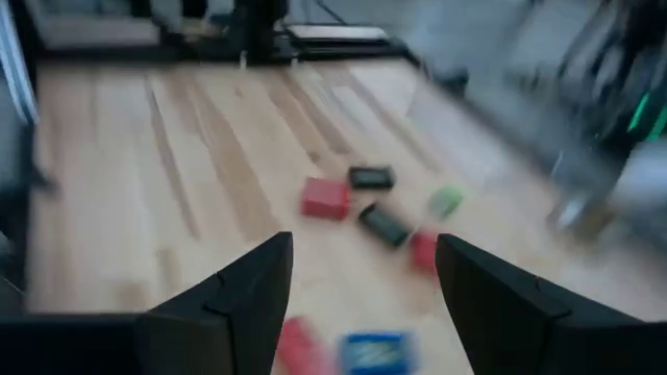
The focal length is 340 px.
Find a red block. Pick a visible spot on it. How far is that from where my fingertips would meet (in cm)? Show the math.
Where the fingertips would meet: pixel (366, 247), depth ≈ 10.9 cm
Red block: pixel (325, 196), depth ≈ 41.7 cm
Forward = object depth − fingertip depth = 41.7 − 10.9 = 30.8 cm
Right of the fingertips ≈ -2.0 cm
Down from the fingertips ≈ -1.0 cm
Total distance = √(forward² + right² + down²) = √(30.8² + (-2.0)² + (-1.0)²) = 30.9 cm
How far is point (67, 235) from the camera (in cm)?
33.6
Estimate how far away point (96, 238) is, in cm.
34.1
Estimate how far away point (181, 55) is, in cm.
59.6
